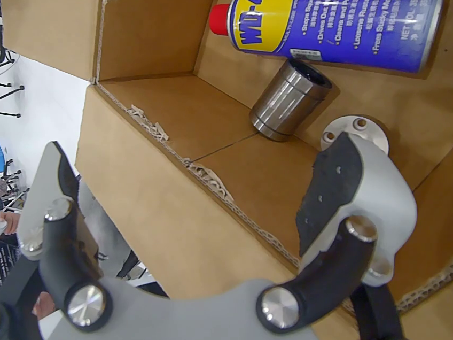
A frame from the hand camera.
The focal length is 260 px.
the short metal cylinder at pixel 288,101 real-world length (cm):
8.4
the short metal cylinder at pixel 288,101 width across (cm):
4.8
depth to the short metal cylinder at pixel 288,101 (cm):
24.3
